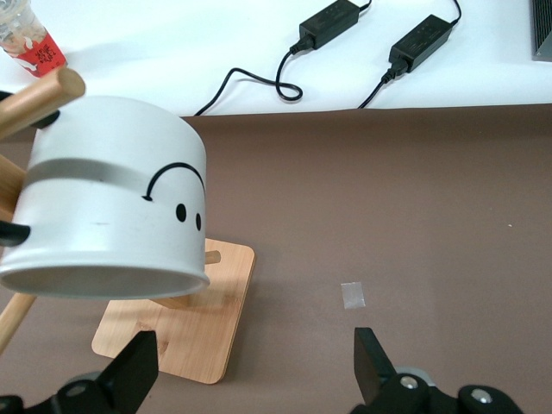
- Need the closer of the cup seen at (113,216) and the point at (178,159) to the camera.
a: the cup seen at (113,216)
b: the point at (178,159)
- a
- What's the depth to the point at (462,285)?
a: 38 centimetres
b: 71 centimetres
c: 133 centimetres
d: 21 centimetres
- a
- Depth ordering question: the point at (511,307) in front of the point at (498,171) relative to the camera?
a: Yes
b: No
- a
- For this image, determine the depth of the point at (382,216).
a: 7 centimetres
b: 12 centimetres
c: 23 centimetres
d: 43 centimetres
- d
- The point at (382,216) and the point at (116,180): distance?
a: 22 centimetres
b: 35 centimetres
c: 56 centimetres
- b
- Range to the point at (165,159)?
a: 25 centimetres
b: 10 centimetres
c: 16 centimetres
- c
